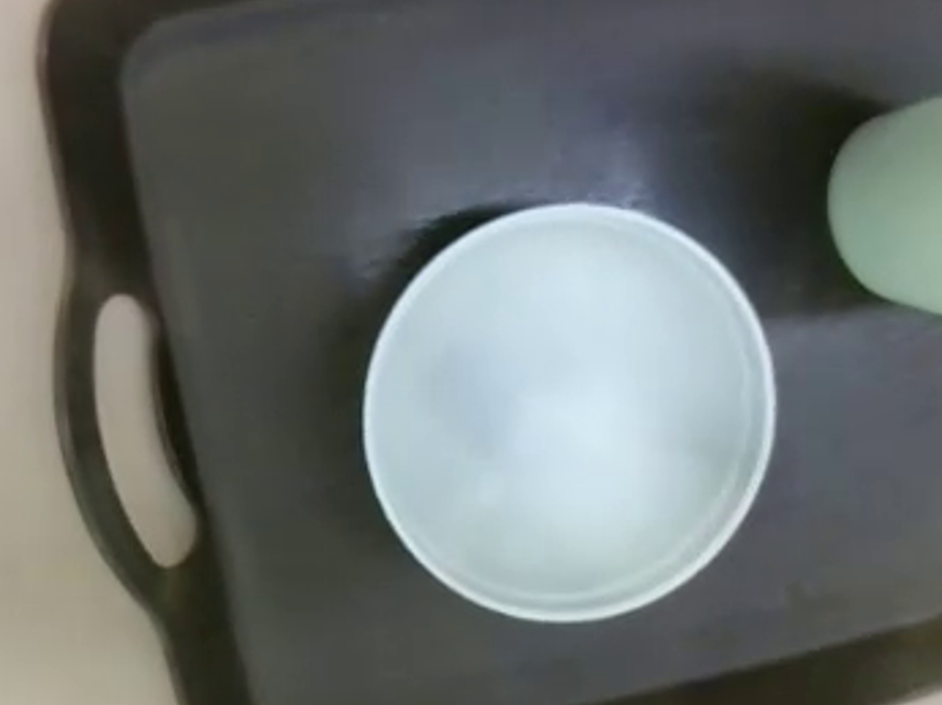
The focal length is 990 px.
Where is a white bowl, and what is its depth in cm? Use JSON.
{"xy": [567, 412], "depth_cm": 30.2}
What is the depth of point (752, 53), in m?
0.30
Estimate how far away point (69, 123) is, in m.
0.28
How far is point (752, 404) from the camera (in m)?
0.29
